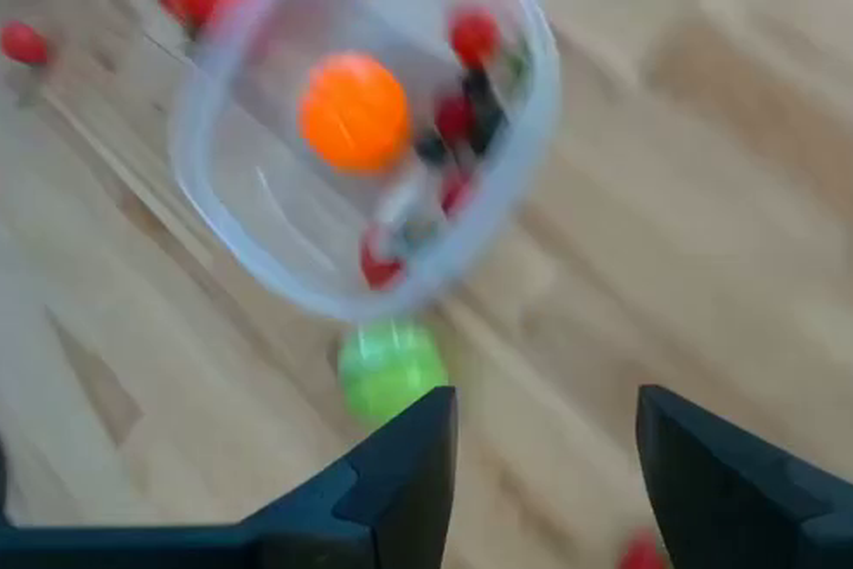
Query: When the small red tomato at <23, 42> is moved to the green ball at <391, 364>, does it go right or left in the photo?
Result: right
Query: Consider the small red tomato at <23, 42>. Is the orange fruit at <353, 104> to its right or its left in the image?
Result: right
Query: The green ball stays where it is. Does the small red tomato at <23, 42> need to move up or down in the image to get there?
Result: down
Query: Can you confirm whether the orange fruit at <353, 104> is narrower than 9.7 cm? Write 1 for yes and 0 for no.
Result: 1
